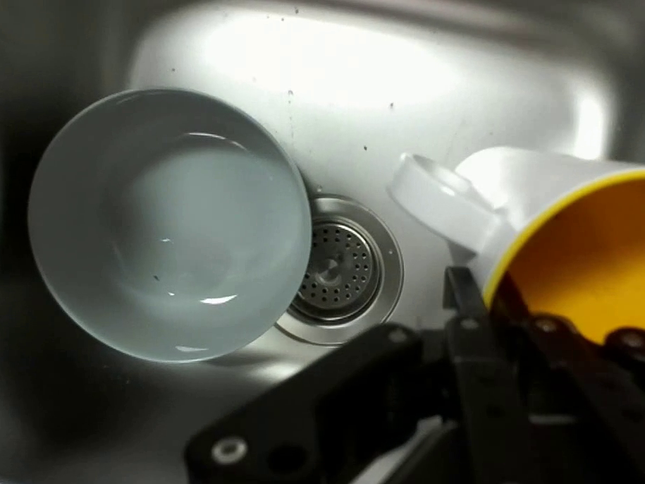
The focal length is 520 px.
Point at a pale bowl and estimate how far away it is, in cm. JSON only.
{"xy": [169, 226], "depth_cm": 39.5}
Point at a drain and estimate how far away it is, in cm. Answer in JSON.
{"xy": [342, 271], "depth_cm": 40.3}
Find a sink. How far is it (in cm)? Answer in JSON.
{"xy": [356, 163], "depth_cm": 38.7}
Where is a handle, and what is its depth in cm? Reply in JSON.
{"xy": [444, 201], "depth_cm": 16.9}
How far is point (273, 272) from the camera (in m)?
0.391
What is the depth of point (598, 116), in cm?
37.0
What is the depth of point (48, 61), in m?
0.347
